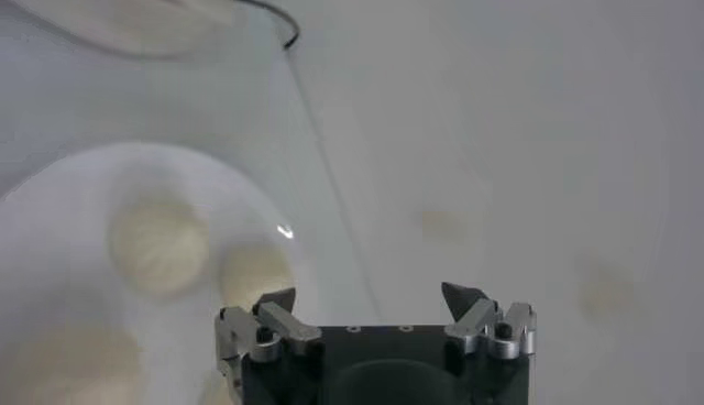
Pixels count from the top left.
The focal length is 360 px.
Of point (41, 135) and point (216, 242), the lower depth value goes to point (41, 135).
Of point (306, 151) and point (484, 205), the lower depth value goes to point (484, 205).
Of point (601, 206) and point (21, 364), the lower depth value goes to point (21, 364).
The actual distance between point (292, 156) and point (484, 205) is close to 28.2 centimeters.
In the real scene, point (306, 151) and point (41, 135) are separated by 34.1 centimeters, point to point.
